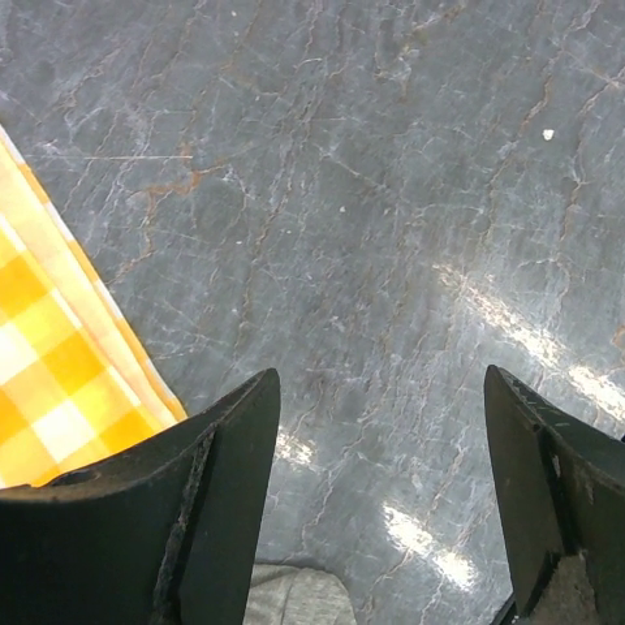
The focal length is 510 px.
Along the gripper's pointing direction, the orange checkered cloth @ (63, 387) lies ahead of the fingertips by 2.6 inches.
The gap between the jaw tips and the grey-white cloth @ (289, 595) is about 7.1 inches.
Lining my fingers up with the orange checkered cloth @ (63, 387) takes a sideways move of 6.9 inches to the left.
